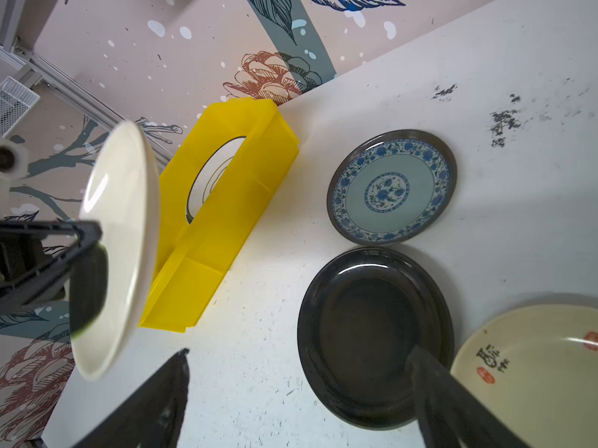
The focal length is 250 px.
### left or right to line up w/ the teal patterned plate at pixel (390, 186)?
Right, as far as I can tell.

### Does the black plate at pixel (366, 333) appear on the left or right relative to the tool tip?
The answer is right.

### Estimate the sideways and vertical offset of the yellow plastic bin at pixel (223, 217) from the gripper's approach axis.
The in-plane displacement from the gripper axis to the yellow plastic bin at pixel (223, 217) amounts to 11.8 cm left and 7.5 cm down.

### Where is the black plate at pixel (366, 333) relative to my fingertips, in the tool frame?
The hand-frame displacement from the fingertips to the black plate at pixel (366, 333) is 6.4 cm right, 11.7 cm down and 11.5 cm forward.

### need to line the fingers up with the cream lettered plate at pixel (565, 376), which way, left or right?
Right, that's it.

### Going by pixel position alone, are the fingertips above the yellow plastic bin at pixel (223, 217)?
No.

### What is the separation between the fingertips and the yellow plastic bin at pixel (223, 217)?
The fingertips are 31.0 cm from the yellow plastic bin at pixel (223, 217).

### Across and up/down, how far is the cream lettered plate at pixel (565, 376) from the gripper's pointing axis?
The alignment correction needed for the cream lettered plate at pixel (565, 376) in the gripper frame is 17.9 cm right and 7.6 cm down.

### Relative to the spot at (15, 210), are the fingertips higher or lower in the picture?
In the picture, the fingertips appear lower than the spot at (15, 210).

